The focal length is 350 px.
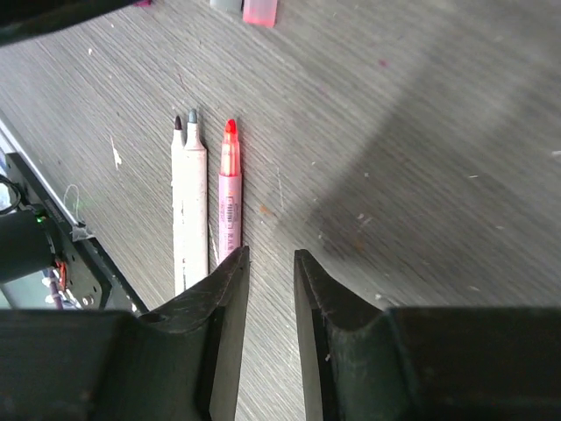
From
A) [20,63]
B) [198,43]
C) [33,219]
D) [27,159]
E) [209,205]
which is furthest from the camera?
[27,159]

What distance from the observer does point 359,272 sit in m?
0.143

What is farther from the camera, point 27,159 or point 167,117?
point 27,159

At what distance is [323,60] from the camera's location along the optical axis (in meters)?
0.127

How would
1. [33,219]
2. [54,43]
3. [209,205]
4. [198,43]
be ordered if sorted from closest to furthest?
[198,43] → [209,205] → [54,43] → [33,219]

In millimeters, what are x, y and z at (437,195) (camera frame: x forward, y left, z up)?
(115, -55, 6)

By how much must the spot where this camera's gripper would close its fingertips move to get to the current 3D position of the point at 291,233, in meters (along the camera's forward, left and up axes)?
(0.011, -0.009, 0.009)

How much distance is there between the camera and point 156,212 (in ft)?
0.750

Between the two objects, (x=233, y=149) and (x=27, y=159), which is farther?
(x=27, y=159)

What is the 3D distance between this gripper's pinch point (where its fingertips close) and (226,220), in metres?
0.034

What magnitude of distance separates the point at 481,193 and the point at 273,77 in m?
0.090

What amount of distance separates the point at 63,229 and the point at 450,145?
336 millimetres

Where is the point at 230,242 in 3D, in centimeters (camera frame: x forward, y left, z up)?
(17.6, 2.3, -1.4)

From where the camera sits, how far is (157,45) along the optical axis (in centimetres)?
18.1

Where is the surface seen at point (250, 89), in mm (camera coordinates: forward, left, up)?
(151, 11, 55)

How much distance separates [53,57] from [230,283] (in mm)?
260

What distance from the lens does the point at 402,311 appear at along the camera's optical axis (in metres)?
0.035

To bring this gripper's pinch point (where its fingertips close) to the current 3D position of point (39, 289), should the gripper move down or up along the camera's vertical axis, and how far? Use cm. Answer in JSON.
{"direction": "down", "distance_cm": 8.4}

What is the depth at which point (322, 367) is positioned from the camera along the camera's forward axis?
6.1 cm

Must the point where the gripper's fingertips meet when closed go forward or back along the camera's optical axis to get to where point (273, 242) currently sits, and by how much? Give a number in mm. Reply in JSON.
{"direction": "forward", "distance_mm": 19}

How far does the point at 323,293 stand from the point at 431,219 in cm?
5.3

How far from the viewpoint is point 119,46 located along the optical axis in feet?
0.663

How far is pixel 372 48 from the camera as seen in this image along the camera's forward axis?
115 mm

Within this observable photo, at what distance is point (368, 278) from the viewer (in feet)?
0.464

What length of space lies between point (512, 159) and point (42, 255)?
37.3 cm

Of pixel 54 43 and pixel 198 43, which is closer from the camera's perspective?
pixel 198 43

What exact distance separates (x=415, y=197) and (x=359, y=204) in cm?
2.1
